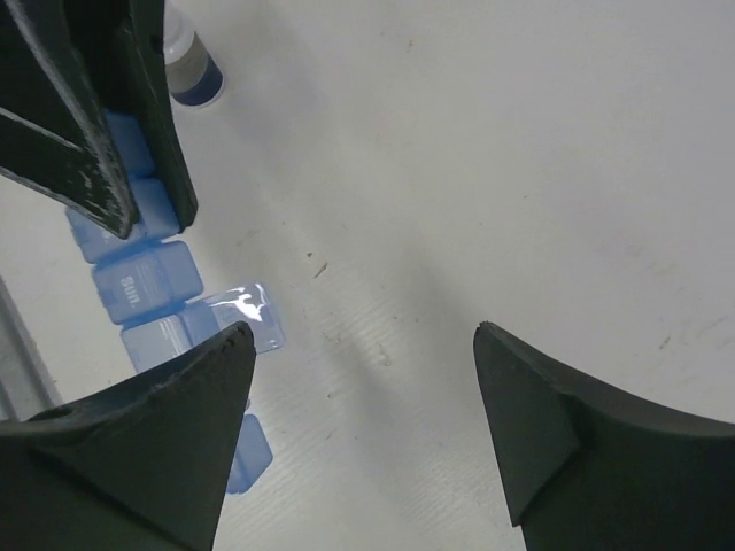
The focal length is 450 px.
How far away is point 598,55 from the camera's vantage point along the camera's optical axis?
0.376 metres

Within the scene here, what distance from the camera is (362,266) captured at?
357mm

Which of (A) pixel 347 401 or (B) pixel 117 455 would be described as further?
(A) pixel 347 401

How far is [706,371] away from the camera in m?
0.321

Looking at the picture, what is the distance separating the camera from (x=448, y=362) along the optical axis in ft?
1.108

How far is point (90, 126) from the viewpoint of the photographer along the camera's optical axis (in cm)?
16.3

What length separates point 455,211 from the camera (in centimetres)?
36.0

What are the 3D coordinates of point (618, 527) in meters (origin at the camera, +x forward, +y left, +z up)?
(0.071, -0.040, -0.040)

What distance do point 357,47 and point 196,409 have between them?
37.7 centimetres

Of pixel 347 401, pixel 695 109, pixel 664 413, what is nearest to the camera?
pixel 664 413

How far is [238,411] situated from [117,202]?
0.311ft

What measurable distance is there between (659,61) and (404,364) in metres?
0.331

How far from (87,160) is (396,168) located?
246 mm

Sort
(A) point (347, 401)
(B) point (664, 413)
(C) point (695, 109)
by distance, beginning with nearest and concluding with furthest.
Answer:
(B) point (664, 413) → (A) point (347, 401) → (C) point (695, 109)

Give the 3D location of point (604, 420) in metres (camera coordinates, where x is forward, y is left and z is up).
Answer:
(0.072, -0.038, -0.023)

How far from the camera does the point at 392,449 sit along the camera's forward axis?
1.079 ft

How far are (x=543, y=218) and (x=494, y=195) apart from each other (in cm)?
4.3

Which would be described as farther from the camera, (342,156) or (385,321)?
(342,156)

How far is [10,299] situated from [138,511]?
0.400 metres

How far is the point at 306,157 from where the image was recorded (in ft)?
1.244

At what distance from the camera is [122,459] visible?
74 mm

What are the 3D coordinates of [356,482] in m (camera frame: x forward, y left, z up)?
(0.327, 0.009, -0.150)
